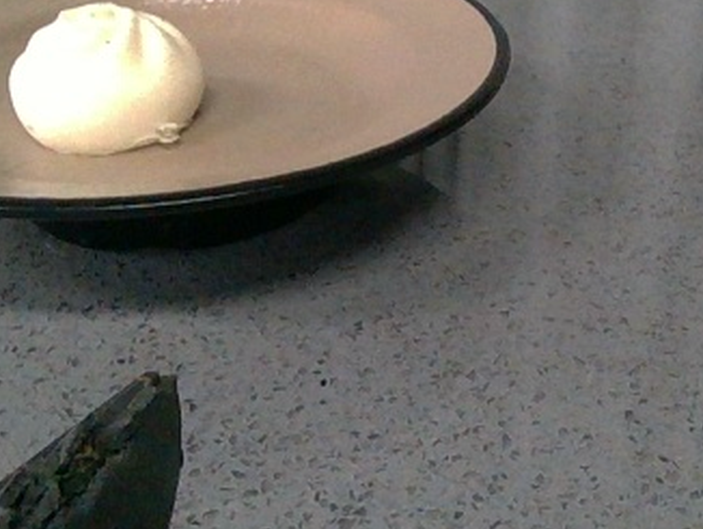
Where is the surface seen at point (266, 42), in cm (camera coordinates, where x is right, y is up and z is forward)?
(-3.4, 9.0, 34.6)

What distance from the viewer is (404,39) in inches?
12.35

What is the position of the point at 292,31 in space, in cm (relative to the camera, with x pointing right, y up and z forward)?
(-2.4, 9.4, 34.5)

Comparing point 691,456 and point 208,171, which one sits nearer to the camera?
point 691,456

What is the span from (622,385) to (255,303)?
0.332 feet

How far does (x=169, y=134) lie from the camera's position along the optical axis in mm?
268

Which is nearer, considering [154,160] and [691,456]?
[691,456]

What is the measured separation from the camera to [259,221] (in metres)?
0.28

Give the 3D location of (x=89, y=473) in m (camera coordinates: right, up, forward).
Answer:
(-0.024, -0.019, 0.084)

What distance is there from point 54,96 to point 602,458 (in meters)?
0.18

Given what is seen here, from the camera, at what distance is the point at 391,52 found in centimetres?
31.2

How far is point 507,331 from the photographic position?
0.23 meters

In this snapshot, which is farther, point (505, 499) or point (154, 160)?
point (154, 160)

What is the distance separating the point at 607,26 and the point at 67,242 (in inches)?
11.59

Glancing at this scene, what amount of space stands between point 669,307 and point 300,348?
4.01 inches

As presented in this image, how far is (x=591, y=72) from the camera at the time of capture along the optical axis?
38.1cm

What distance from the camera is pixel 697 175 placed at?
0.970 feet

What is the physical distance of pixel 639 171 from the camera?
0.30 m

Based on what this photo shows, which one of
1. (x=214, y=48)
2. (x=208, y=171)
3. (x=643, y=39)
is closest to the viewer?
(x=208, y=171)

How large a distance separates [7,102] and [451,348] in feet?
0.59

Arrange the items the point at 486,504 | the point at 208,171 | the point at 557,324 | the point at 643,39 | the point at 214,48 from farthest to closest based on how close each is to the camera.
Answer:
the point at 643,39
the point at 214,48
the point at 208,171
the point at 557,324
the point at 486,504

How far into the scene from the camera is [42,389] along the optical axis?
21.9 centimetres

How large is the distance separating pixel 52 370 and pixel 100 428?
14.3cm
